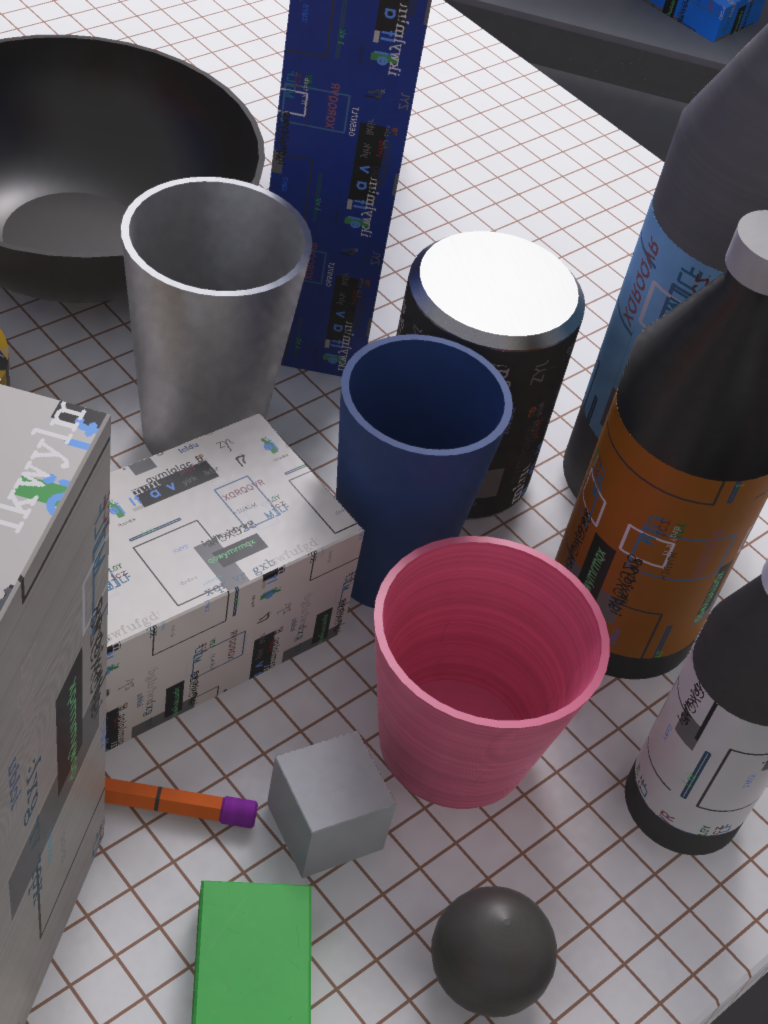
Input: is the box at x=218, y=571 more distant from the lens than the bowl at x=101, y=154
Reply YES or NO.
Output: NO
Input: In this picture, how far from the camera is the cup at x=203, y=332?
Output: Roughly 22.9 in
Input: Which one's nearer, the spot at pixel x=556, y=267 or the spot at pixel x=588, y=976?
Output: The spot at pixel x=588, y=976
Input: Depth of the spot at pixel x=378, y=241 from the viewer?
Output: Roughly 25.6 in
Input: distance camera the spot at pixel x=306, y=43
Output: Roughly 23.0 in
Input: Check which of the spot at pixel x=617, y=445 and the spot at pixel x=213, y=272 is farther from the camera.
Output: The spot at pixel x=213, y=272
